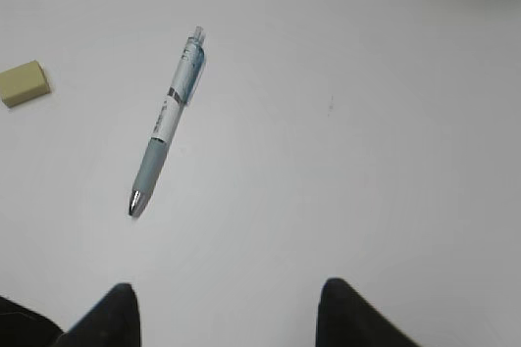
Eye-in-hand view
Relative to the gripper, where exactly is the eraser at 21,82: left/right, above/below, ahead/behind? Roughly is fine.
Answer:
14 cm to the left / 2 cm up / 24 cm forward
Determine if the pen at 163,132 is positioned left of the end effector. True or false?
Answer:
true
How much reach is still needed along the approach axis to get level with the pen at 163,132? Roughly is fine.
Answer:
22 cm
